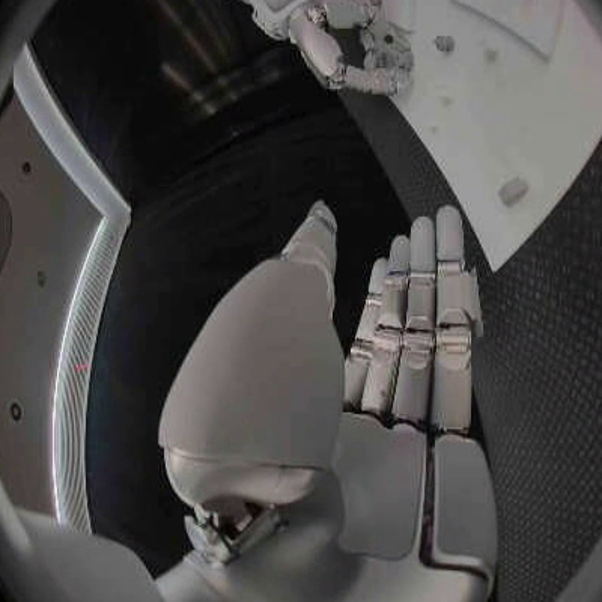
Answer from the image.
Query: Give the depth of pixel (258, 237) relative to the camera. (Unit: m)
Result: Around 0.981 metres.
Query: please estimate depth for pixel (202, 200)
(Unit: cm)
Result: Around 130.7 centimetres.
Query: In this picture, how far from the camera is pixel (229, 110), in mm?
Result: Around 1350 millimetres.
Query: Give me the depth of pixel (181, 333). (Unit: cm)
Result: Around 87.0 centimetres.
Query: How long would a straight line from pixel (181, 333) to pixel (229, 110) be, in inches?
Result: Around 56.5 inches.
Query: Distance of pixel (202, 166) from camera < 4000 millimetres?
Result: Yes.
